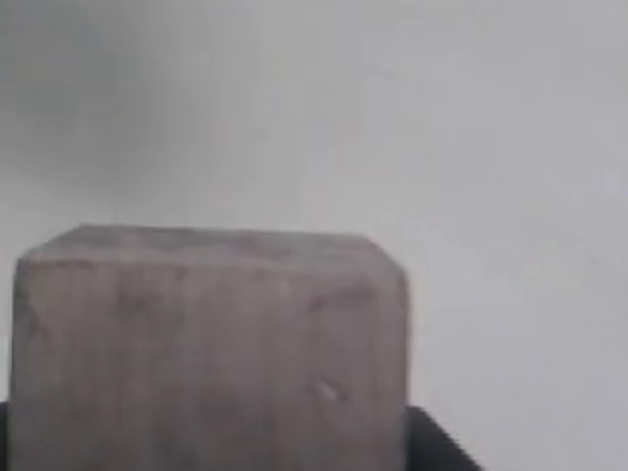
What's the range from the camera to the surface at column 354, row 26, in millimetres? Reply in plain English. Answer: It's roughly 171 millimetres from the lens.
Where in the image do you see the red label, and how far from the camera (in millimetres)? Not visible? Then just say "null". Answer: null
